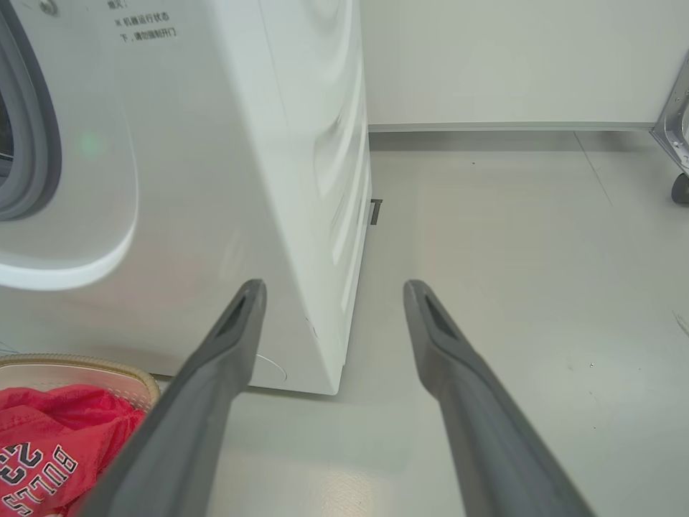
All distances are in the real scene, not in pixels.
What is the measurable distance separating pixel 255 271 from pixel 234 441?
0.295 meters

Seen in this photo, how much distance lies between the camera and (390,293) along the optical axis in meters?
0.601

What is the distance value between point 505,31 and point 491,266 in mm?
435

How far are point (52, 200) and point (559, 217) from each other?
0.777 m

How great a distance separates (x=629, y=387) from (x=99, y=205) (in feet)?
2.081

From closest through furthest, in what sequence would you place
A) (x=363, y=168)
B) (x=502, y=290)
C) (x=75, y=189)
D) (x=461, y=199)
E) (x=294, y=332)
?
1. (x=75, y=189)
2. (x=294, y=332)
3. (x=502, y=290)
4. (x=363, y=168)
5. (x=461, y=199)

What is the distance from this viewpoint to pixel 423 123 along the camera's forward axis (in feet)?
2.690

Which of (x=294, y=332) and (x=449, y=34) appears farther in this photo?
(x=449, y=34)

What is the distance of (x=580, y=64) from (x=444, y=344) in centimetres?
83.6

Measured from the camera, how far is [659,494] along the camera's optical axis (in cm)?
36.7

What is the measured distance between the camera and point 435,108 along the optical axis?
0.792 m

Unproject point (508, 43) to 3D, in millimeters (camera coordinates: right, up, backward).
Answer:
(303, 401, -694)

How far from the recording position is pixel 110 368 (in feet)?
1.212

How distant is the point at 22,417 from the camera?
0.932ft

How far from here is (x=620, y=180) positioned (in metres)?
0.753

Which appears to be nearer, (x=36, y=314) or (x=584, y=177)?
(x=36, y=314)

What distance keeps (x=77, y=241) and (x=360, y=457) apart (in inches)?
15.49

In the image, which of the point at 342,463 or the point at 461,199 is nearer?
the point at 342,463

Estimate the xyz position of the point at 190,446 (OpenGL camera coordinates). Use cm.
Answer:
(-2.8, -3.3, -5.8)

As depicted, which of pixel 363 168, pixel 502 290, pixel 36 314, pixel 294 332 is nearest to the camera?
pixel 294 332

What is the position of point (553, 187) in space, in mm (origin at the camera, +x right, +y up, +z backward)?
(428, 147, -761)

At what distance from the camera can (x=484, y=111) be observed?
2.570ft

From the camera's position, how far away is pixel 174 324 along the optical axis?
36.0 cm
